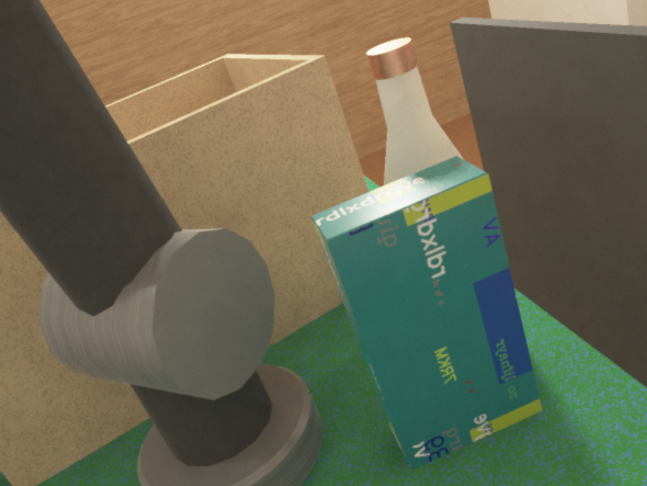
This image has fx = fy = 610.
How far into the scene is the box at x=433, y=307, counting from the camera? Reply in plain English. Looks like 13.7in.
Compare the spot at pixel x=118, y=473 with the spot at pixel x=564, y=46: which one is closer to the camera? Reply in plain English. the spot at pixel x=118, y=473
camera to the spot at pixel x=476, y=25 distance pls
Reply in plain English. Roughly 30.6in from the viewpoint.
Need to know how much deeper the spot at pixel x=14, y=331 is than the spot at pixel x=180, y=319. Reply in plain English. About 4.9in.
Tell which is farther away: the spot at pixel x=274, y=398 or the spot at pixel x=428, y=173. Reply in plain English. The spot at pixel x=274, y=398 is the more distant one.
